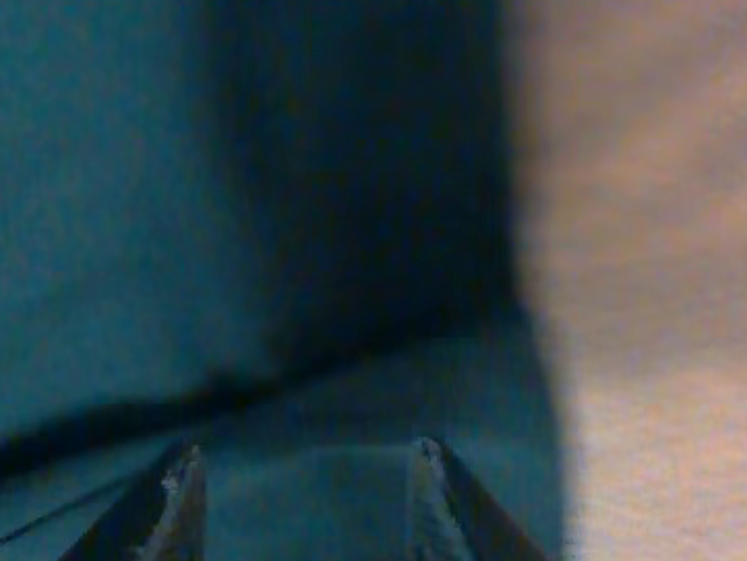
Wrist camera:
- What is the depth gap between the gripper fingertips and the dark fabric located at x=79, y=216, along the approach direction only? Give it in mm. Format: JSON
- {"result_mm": 68}
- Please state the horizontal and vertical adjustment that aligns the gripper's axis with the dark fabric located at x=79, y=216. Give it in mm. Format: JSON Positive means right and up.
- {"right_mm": -51, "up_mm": 14}
